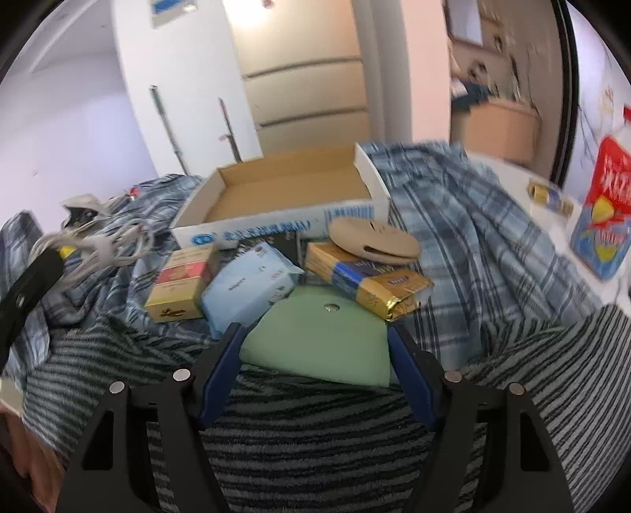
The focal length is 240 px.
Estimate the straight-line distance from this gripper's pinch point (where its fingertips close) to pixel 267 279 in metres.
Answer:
0.07

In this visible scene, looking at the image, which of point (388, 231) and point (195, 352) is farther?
point (388, 231)

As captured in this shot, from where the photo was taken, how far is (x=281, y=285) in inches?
6.98

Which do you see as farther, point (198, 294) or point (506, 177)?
point (506, 177)

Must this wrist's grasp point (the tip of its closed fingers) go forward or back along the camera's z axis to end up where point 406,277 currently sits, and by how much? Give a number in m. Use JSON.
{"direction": "forward", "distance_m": 0.031}

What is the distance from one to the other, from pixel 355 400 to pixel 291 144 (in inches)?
44.00

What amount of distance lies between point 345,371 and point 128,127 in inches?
145.70

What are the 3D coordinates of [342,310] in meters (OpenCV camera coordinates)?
(0.017, 0.029, 0.146)

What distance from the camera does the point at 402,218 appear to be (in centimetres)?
26.1

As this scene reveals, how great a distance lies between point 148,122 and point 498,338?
200.2 cm

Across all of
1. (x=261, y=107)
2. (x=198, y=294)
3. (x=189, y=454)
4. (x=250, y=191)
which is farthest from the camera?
(x=261, y=107)

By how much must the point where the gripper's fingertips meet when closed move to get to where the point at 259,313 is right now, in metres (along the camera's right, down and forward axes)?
(-0.041, 0.000, 0.041)

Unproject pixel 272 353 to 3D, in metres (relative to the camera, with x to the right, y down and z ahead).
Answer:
(-0.019, 0.041, 0.105)

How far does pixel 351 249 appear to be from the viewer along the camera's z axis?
0.577ft

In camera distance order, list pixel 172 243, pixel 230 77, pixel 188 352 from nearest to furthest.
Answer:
pixel 188 352, pixel 172 243, pixel 230 77

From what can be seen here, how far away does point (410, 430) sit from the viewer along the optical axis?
92 mm

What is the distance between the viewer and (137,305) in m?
0.20

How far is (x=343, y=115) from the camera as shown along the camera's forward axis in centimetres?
94.1

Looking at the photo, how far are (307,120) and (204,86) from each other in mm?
858

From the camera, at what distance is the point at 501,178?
31.7cm

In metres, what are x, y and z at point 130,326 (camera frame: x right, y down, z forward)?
(-0.180, 0.062, 0.181)

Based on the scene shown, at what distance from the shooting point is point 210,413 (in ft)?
0.21

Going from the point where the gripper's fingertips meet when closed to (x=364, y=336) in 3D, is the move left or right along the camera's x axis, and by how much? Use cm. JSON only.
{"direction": "right", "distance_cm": 2.5}

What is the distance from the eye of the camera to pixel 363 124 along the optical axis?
968 mm

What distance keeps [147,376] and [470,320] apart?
0.23m

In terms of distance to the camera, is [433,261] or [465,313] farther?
[433,261]

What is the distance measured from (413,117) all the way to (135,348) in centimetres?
136.2
